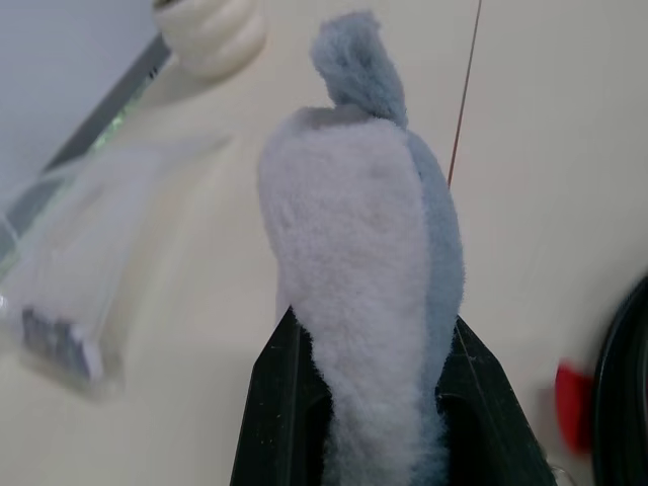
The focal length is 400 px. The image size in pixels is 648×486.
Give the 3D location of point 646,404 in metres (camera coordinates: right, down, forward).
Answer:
(0.095, 0.047, 0.116)

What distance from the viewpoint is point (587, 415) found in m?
0.125

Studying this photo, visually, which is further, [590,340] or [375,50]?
[590,340]

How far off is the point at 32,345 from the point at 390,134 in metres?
0.268

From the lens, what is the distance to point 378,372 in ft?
0.189

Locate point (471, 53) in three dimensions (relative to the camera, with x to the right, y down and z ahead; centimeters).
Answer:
(9.8, -12.9, 26.3)

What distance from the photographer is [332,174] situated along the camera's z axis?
0.069 m

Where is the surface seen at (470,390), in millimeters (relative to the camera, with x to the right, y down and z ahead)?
(22, 21, 58)

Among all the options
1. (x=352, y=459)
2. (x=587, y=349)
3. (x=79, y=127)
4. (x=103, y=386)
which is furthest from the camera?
(x=79, y=127)

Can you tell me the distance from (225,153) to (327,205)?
0.279m

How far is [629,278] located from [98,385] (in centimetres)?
26.1

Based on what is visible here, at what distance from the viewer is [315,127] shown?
76mm

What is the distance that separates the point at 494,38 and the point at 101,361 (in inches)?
12.36

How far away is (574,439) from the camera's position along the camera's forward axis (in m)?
0.124

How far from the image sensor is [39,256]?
0.272m

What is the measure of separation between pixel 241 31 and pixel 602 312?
15.37 inches

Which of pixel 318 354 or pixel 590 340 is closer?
pixel 318 354

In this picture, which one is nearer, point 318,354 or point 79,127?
point 318,354

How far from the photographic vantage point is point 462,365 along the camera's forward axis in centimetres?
6.3

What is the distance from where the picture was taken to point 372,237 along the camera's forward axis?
62mm

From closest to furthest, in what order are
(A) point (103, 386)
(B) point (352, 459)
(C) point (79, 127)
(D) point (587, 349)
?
(B) point (352, 459), (D) point (587, 349), (A) point (103, 386), (C) point (79, 127)

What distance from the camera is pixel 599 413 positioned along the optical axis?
4.81 inches

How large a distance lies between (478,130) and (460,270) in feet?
0.592
